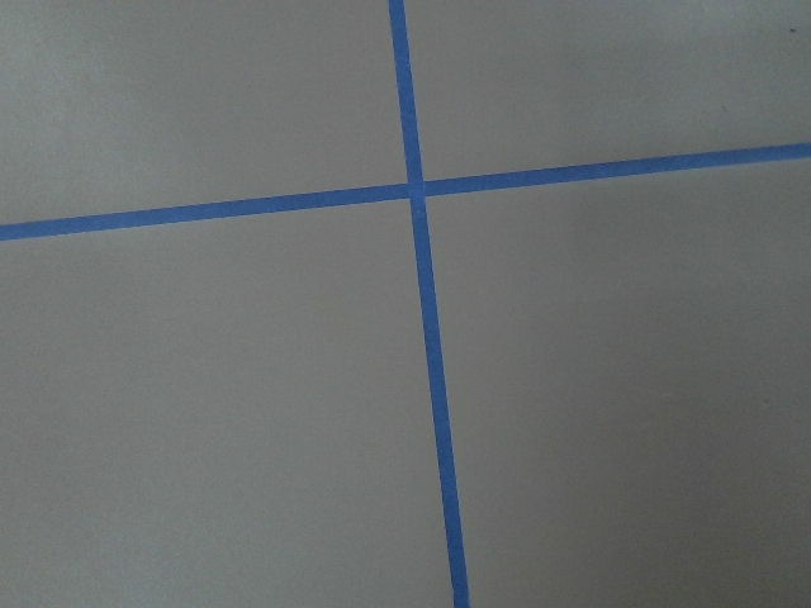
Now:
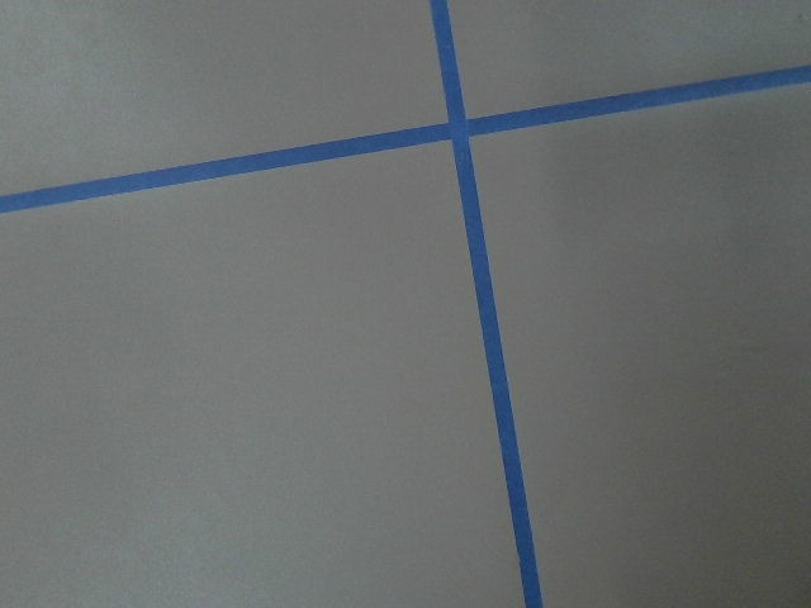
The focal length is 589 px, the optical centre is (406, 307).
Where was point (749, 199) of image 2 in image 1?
[676, 266]
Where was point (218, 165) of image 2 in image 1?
[194, 209]
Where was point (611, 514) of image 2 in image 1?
[542, 554]
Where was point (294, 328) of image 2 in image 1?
[254, 363]
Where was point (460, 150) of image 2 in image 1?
[417, 207]
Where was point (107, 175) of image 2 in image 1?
[91, 212]
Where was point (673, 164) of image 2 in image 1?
[608, 231]
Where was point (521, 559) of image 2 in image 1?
[455, 593]
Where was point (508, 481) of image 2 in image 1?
[447, 518]
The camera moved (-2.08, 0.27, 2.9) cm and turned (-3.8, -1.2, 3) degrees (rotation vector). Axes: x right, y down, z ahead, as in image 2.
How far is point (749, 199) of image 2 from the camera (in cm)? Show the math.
Match in image 1: (676, 266)
Lens distortion: small
Corrected for the turn = (676, 266) rotated by (3.8, 1.2, -3) degrees = (690, 211)
Parallax in x = 690 - 749 = -59 px
Pixels from centre = 690 - 406 = 284 px
Depth = (focal length * move right - pixels from centre * move ahead) / parallax = (589 * (-2.08) - 284 * 2.9) / (-59) = (-1225.12 - 823.6) / (-59) = -2048.72 / (-59) = 34.7 cm
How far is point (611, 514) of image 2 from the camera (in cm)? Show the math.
Match in image 1: (542, 554)
Lens distortion: small
Corrected for the turn = (542, 554) rotated by (3.8, 1.2, -3) degrees = (563, 503)
Parallax in x = 563 - 611 = -48 px
Pixels from centre = 563 - 406 = 157 px
Depth = (focal length * move right - pixels from centre * move ahead) / parallax = (589 * (-2.08) - 157 * 2.9) / (-48) = (-1225.12 - 455.3) / (-48) = -1680.42 / (-48) = 35.0 cm
